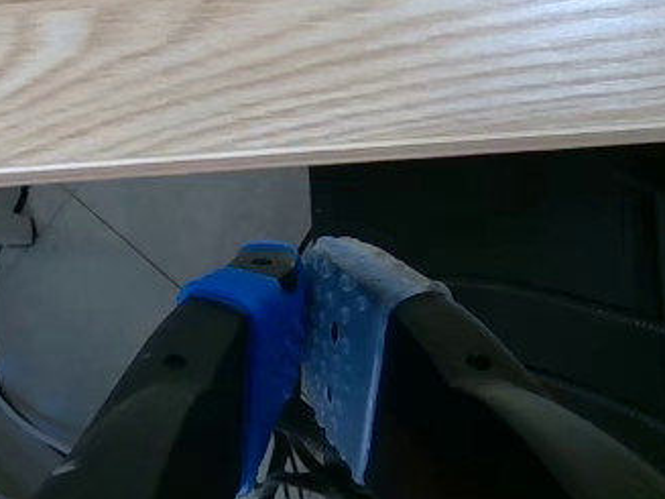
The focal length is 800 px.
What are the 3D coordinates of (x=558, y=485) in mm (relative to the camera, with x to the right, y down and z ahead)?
(20, 21, 73)

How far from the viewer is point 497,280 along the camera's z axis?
395mm

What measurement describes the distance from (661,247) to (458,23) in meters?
0.259

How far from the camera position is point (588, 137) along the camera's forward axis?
0.166 metres

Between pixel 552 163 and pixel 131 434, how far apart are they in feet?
1.147

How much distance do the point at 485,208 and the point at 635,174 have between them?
0.070 meters

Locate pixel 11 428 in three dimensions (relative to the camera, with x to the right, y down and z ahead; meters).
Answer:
(-0.392, 0.220, 0.941)

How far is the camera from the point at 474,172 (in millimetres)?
399

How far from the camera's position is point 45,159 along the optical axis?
162 millimetres

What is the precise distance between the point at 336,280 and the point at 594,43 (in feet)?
0.267

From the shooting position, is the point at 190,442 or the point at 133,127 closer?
the point at 190,442

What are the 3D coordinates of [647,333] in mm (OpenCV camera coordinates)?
(144, 38, 387)

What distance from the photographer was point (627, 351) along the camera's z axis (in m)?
0.388

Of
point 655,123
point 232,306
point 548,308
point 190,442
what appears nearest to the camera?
point 190,442

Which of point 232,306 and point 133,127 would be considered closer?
point 232,306

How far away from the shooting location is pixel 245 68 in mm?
163

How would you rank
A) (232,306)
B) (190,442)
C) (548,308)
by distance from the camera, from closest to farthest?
(190,442), (232,306), (548,308)

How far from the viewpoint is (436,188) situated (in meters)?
0.400

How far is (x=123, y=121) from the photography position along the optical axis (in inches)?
6.41

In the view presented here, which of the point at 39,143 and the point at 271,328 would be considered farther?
the point at 39,143

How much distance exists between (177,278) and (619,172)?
0.638 meters

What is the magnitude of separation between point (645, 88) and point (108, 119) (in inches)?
4.22

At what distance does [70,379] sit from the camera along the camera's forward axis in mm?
942
